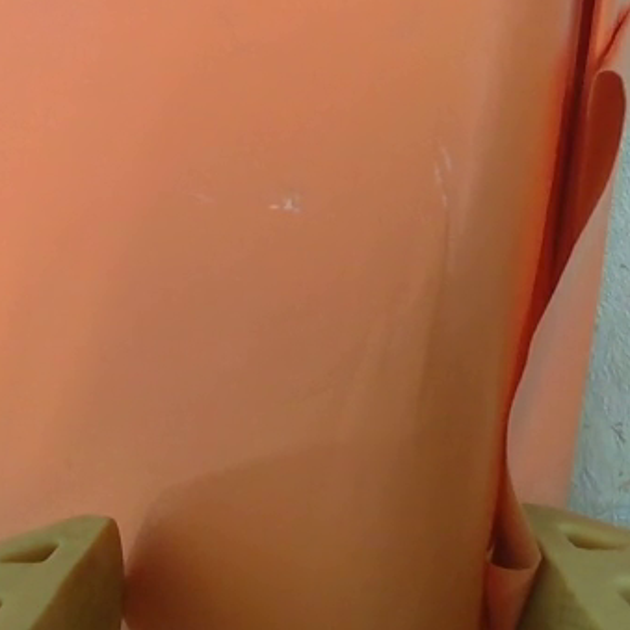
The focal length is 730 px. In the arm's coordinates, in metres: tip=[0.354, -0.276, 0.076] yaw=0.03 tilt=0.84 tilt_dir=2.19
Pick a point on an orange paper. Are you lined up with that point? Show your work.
Orange paper: at (160, 173)
Going straight down, the gripper lands at: (305, 540)
Offset right in the picture ≈ -0.014 m
Offset up in the picture ≈ 0.047 m
Picture right, in the arm's axes = (cos(yaw), sin(yaw)) = (cos(0.03), sin(0.03)) = (1.000, 0.030)
Picture up, in the arm's axes = (-sin(yaw), cos(yaw)) = (-0.030, 1.000)
Move = offset right × picture right + offset up × picture up = -0.014 × (1.000, 0.030) + 0.047 × (-0.030, 1.000) = (-0.015, 0.047) m
Goal = tip + move = (0.354, -0.276) + (-0.015, 0.047) = (0.339, -0.229) m
Length of the move = √((-0.015)² + 0.047²) = 0.049 m
Lined up (within 0.02 m)? 0.049 ≥ 0.02, so no
